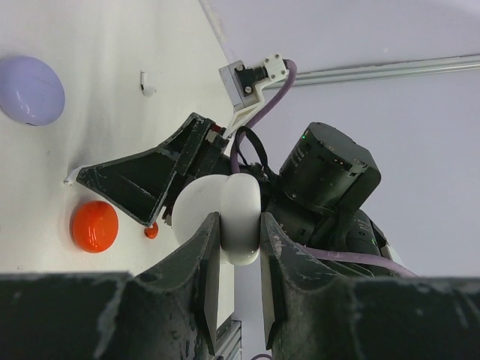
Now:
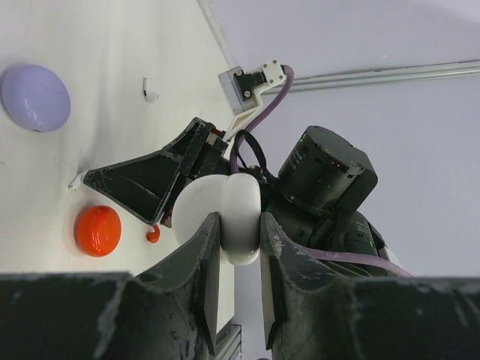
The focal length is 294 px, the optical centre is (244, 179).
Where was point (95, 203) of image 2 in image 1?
[91, 198]
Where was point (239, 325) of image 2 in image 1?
[239, 321]
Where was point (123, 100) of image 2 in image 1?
[120, 94]
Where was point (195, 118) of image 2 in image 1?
[192, 114]
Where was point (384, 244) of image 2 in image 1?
[386, 242]
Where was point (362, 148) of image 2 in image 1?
[365, 145]
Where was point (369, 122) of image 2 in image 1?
[369, 117]
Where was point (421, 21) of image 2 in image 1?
[422, 14]
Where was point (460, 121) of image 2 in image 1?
[461, 115]
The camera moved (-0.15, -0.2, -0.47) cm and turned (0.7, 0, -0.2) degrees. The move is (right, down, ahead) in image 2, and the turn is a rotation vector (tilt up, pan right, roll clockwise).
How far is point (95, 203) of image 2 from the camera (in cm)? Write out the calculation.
Same point in image 1: (91, 198)
Lens distortion: small
Without the rotation = (91, 198) rotated by (-0.7, 0, 0.2) degrees = (91, 201)
Disparity in x = 91 - 95 = -4 px, too small to triangulate
Depth ≈ 28.9 cm
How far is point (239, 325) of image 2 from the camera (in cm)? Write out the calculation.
Same point in image 1: (239, 321)
Lens distortion: small
Without the rotation = (239, 321) rotated by (-0.7, 0, 0.2) degrees = (238, 325)
Disparity in x = 238 - 239 = -1 px, too small to triangulate
Depth ≈ 85.1 cm
